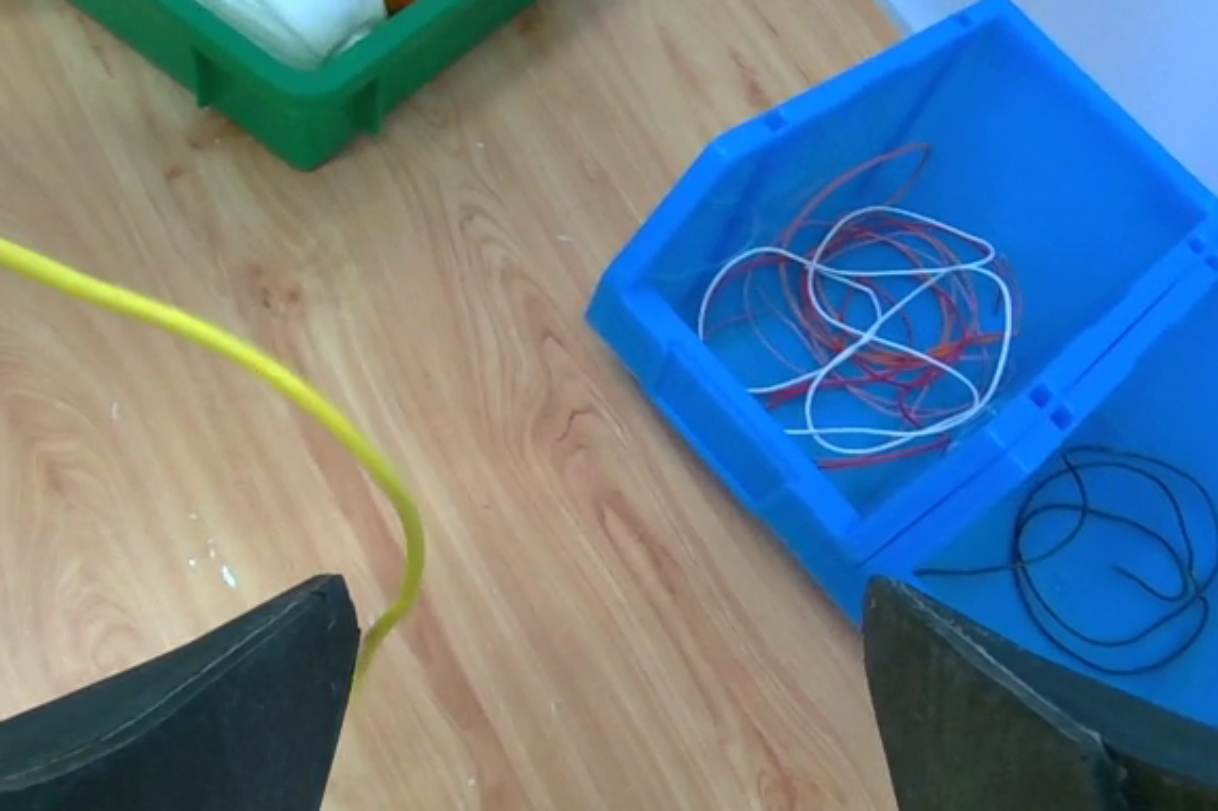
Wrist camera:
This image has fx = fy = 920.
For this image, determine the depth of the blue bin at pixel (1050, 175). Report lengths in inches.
About 17.3 inches.
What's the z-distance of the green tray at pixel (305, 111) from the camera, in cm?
About 36.1 centimeters.
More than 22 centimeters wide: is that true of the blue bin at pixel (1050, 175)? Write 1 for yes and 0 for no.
0
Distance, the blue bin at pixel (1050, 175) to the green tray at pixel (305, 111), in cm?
About 34.4 centimeters.
